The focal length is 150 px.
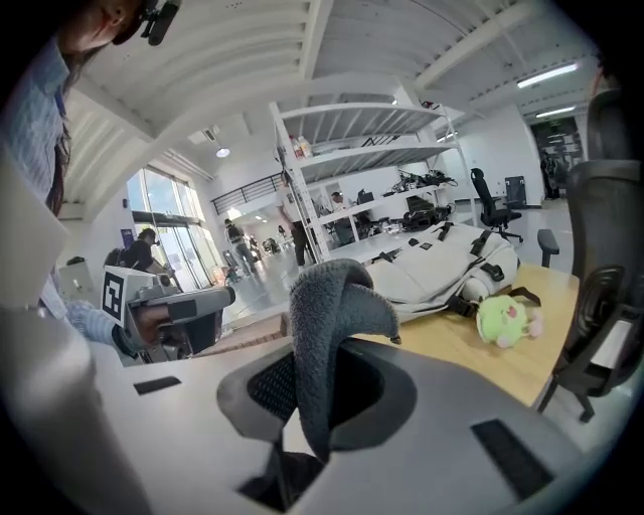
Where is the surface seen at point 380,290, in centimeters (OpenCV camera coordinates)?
(14.8, 7.2, 36.1)

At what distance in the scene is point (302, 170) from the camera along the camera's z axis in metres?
1.06

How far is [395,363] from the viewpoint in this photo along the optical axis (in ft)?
0.20

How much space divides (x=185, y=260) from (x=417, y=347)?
5.63 m

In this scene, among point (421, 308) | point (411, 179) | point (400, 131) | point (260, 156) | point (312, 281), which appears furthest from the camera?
point (260, 156)

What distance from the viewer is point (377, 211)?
15.652ft

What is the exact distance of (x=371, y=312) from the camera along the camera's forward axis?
0.09 meters

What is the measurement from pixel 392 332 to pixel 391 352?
0.03 metres

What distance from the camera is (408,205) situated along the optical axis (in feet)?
12.52

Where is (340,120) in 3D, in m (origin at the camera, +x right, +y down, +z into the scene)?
(0.178, -1.306, 1.101)

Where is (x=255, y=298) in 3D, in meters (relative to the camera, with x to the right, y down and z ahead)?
(-1.037, 0.581, 2.237)

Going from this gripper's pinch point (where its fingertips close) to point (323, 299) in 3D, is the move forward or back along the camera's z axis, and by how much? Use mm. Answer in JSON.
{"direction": "back", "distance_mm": 27}

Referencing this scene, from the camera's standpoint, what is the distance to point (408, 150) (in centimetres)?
114.7

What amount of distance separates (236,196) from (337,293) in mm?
7457

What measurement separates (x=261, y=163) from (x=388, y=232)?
6504 millimetres

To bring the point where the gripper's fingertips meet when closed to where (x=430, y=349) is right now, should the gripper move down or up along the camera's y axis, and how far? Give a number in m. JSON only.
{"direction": "down", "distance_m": 0.112}

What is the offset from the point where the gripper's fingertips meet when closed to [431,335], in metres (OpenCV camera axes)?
(0.227, 0.096, 0.141)

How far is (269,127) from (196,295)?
749.6 cm

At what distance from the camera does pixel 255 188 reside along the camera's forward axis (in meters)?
5.95

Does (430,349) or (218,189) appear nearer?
(430,349)

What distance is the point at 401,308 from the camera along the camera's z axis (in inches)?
11.84

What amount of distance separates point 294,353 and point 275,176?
23.724 ft

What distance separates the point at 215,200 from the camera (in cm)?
568.9

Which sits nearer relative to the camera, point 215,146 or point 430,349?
point 430,349

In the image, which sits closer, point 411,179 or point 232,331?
point 411,179

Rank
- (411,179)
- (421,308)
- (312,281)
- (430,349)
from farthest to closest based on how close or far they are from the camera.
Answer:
(411,179) → (421,308) → (430,349) → (312,281)

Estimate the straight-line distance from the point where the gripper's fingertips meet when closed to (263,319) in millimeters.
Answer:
1861
